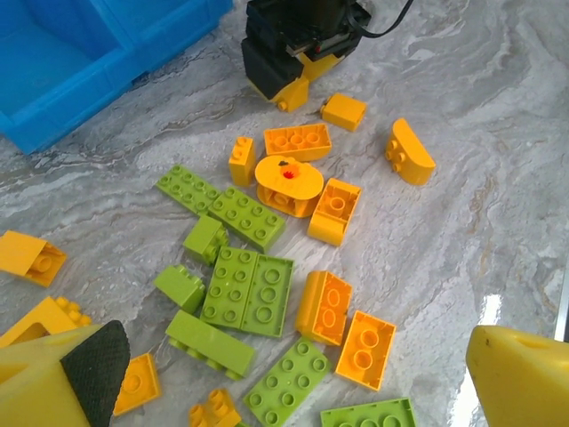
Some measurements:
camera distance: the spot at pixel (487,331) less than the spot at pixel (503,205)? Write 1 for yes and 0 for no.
1
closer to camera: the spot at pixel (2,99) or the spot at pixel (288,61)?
spot at pixel (288,61)
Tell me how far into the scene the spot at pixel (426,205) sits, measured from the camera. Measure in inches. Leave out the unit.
13.2
